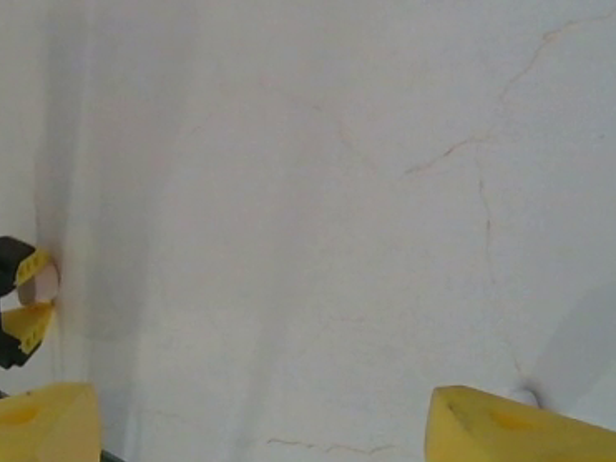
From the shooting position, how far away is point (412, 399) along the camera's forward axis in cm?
31.1

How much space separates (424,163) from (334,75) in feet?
0.217

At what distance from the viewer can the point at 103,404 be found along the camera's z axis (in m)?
0.543

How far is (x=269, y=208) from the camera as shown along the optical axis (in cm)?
36.3

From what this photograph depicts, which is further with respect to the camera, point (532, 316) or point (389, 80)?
point (389, 80)

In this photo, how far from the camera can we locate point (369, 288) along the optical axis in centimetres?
32.0

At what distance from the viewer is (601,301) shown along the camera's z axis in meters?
0.244

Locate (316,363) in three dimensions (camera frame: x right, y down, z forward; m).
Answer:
(0.004, 0.069, 0.353)

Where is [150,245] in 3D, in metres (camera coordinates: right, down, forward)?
(-0.112, 0.010, 0.457)

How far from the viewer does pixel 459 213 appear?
11.01 inches

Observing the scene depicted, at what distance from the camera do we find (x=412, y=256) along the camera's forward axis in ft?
0.983

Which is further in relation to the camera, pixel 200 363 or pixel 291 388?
pixel 200 363

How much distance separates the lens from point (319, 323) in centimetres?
34.8

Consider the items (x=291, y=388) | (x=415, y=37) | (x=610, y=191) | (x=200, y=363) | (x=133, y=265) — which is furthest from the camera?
(x=133, y=265)

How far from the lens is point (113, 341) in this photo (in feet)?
1.687

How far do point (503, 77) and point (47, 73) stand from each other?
426mm

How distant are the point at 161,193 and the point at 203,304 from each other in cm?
8.1

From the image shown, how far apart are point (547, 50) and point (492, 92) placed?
26 mm

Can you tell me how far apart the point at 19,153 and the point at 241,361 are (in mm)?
356

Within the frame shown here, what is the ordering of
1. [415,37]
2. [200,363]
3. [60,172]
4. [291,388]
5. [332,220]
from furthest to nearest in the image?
[60,172] > [200,363] > [291,388] > [332,220] > [415,37]

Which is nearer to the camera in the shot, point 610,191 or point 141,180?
point 610,191

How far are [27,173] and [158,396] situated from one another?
0.874ft

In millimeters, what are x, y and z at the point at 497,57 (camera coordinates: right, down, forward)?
(74, -68, 257)
